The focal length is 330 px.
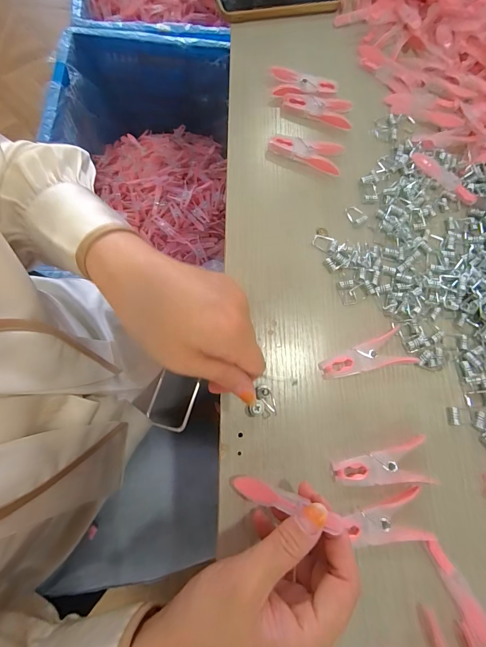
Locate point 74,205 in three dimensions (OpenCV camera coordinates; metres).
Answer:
(-0.129, -0.093, 0.245)

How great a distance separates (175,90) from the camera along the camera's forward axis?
860 mm

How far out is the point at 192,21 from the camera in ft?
2.608

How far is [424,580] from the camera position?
0.267 m

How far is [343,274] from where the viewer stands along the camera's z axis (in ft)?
1.013

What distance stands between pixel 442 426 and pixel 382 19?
470 mm

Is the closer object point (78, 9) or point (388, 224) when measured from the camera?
point (388, 224)

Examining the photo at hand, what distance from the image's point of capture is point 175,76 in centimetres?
83.1

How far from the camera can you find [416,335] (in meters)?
0.301

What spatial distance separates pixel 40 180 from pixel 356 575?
0.341 meters

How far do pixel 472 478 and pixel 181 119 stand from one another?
3.445ft

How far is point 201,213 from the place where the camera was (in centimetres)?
82.0

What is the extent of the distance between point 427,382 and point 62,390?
30.0 cm

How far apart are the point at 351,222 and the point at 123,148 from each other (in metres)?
0.837

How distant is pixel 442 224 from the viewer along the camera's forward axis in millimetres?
333

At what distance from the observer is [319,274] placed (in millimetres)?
310

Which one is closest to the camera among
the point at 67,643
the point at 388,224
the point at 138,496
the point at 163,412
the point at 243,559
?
the point at 243,559

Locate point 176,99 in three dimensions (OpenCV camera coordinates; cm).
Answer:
(-19.2, -64.8, 88.3)

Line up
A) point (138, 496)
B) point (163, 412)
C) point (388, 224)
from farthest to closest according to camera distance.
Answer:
point (163, 412), point (138, 496), point (388, 224)

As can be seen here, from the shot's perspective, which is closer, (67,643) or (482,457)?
(67,643)

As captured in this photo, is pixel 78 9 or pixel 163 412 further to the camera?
pixel 78 9

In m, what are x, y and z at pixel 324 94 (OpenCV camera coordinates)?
(0.091, -0.256, 0.340)

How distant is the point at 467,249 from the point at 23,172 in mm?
406
